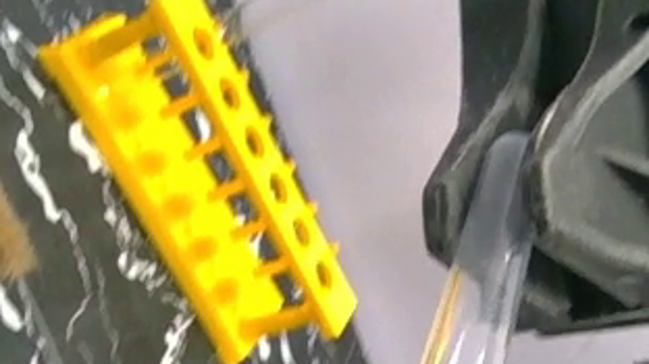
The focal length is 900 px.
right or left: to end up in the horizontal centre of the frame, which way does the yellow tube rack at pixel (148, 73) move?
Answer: right
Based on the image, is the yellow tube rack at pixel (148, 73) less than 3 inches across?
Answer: no
